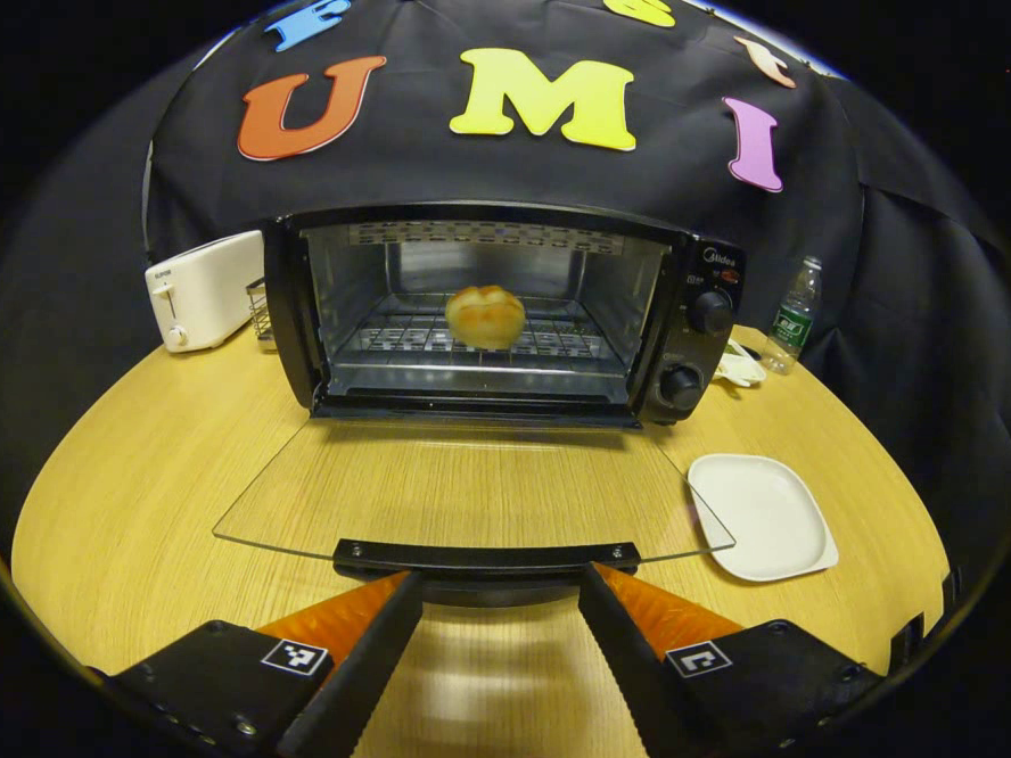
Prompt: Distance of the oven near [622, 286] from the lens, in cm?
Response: It's about 27.5 cm away.

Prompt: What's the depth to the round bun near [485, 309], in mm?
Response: Roughly 270 mm from the viewpoint.

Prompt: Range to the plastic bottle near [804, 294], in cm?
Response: Close to 34.1 cm.

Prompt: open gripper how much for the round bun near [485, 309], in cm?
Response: Close to 6.1 cm.

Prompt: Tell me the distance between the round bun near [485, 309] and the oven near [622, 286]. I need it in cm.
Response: Best guess: 11.6 cm.

